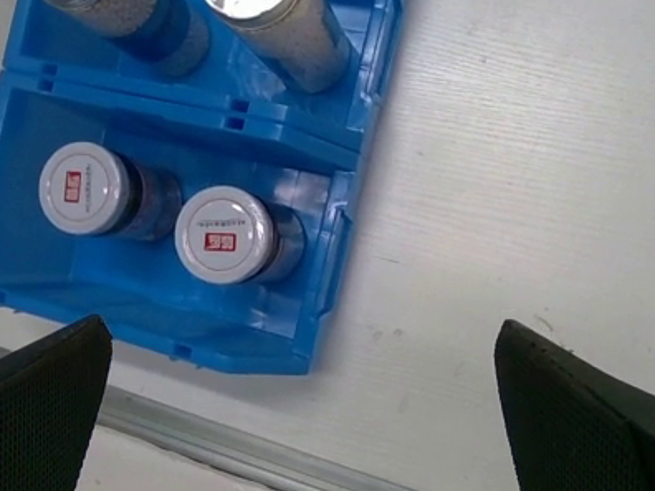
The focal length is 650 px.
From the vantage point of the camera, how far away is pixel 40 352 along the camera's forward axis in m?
0.117

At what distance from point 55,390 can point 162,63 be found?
411 millimetres

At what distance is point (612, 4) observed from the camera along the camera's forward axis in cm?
45.1

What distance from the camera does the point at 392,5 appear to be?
0.441 metres

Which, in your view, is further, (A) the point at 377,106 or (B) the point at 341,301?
(B) the point at 341,301

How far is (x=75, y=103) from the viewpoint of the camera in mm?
426

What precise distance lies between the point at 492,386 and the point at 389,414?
0.252ft

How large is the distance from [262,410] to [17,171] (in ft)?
0.810

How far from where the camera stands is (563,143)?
45.4 centimetres

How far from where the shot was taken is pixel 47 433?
0.116 metres

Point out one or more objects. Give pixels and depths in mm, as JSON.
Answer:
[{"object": "metal rail", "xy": [295, 471], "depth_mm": 487}]

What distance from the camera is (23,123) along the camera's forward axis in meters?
0.443

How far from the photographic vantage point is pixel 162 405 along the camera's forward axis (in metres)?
0.514

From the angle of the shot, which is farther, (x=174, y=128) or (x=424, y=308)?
(x=424, y=308)

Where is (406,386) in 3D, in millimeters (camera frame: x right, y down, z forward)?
(57, 103, 471)

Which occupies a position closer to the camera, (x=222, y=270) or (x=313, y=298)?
(x=222, y=270)

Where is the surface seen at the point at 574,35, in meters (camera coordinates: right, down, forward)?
(0.174, -0.148, 0.456)

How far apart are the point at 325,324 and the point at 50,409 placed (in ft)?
1.103
